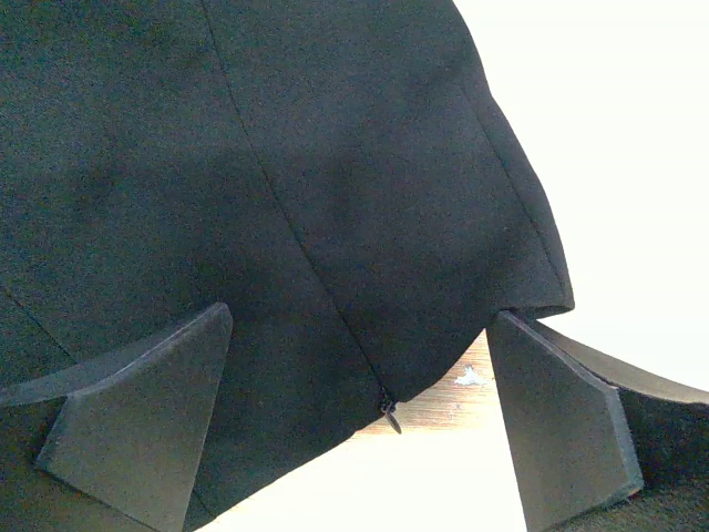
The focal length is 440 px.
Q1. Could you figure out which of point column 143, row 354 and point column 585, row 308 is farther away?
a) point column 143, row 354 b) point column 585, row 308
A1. b

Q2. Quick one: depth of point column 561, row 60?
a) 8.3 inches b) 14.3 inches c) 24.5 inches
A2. a

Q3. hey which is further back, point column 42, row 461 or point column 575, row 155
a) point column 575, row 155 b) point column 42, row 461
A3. a

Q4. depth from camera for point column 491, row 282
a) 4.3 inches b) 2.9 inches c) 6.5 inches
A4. c

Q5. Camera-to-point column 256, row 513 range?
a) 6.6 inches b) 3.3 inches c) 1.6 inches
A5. a

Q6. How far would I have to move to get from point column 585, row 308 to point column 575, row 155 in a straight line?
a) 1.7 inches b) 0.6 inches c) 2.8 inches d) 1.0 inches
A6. c

